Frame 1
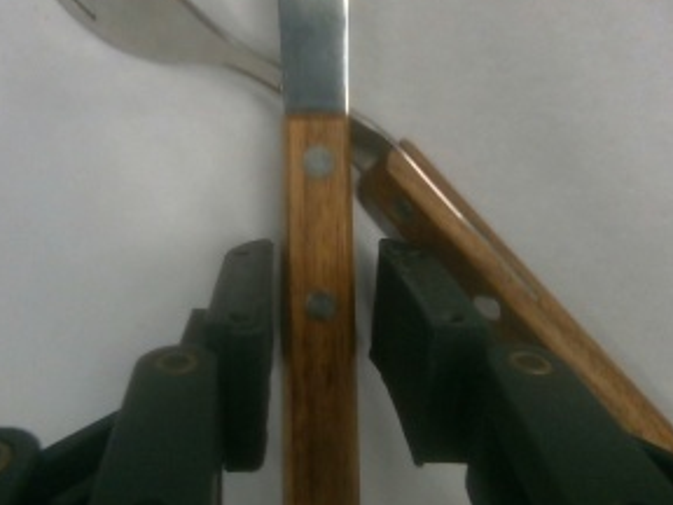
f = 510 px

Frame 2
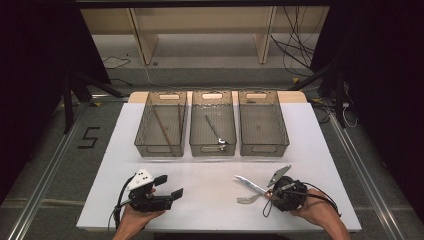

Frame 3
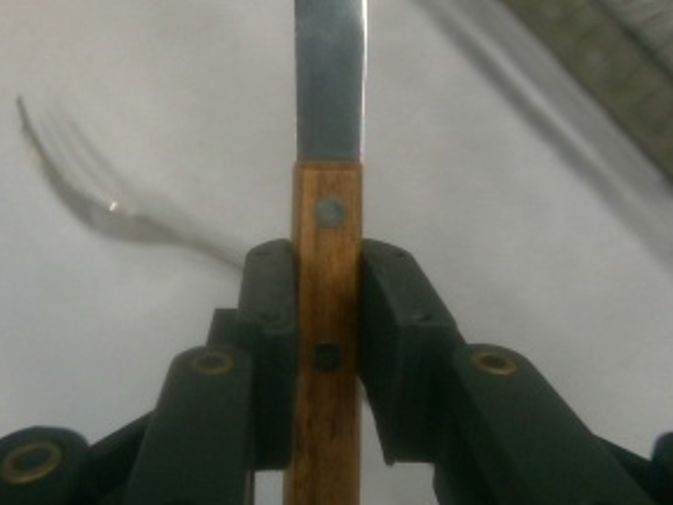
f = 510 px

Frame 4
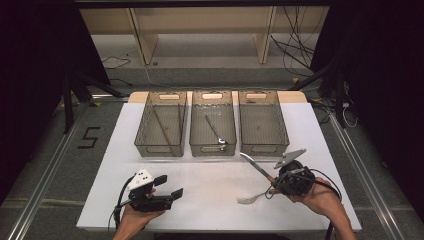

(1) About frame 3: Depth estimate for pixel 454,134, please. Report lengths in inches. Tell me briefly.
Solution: It's about 7.3 inches away.
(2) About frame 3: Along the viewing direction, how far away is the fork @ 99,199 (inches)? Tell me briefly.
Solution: 6.4 inches, roughly.
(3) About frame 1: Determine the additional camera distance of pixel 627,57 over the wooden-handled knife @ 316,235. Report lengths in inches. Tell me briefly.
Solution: Close to 1.6 inches.
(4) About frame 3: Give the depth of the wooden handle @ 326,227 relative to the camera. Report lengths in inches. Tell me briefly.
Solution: I'd estimate 3.3 inches.
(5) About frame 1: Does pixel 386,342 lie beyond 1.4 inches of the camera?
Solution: Yes
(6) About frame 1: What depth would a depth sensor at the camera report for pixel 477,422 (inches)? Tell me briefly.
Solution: 2.8 inches or so.
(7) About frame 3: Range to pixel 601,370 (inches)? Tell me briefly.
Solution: 7.1 inches from the camera.
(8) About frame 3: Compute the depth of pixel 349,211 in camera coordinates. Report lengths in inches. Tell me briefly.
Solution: That's 3.3 inches.
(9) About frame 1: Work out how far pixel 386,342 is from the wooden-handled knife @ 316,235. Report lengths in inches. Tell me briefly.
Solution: I get 0.9 inches.
